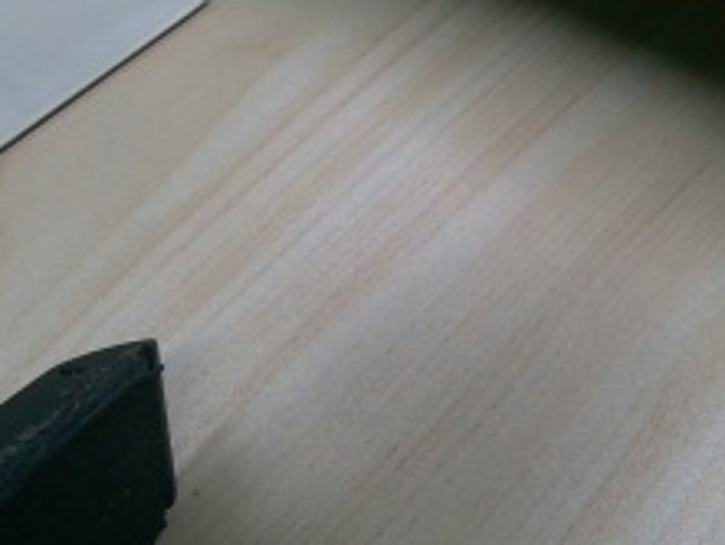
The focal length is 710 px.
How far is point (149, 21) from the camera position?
14.5cm

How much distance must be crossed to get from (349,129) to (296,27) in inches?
1.11

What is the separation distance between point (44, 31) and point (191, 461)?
0.092m

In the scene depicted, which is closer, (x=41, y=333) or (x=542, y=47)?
(x=41, y=333)

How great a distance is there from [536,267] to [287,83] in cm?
5.8

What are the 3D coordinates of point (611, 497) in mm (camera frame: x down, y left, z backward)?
(30, -33, -90)

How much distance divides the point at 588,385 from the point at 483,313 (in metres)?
0.019

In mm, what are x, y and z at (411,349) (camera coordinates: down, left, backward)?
(11, -8, -105)

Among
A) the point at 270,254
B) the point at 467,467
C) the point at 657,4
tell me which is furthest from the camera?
the point at 657,4

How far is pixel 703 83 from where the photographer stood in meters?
0.125

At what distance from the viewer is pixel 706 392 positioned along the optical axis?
0.315 ft

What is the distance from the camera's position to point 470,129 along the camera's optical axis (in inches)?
4.93

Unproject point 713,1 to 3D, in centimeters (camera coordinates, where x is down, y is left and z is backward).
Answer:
(-5.3, -6.9, -13.6)

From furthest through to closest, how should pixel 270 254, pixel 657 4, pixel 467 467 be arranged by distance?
pixel 657 4 > pixel 270 254 > pixel 467 467

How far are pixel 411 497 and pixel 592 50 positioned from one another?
89mm

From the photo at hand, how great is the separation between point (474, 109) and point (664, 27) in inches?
1.67

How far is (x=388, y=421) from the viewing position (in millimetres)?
100

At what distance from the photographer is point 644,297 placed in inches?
4.12

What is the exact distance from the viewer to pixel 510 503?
9.2cm

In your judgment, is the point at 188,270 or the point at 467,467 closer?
the point at 467,467

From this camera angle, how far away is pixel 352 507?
9.4cm

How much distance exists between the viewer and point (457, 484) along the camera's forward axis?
3.69 inches

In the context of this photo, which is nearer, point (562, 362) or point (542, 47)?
point (562, 362)
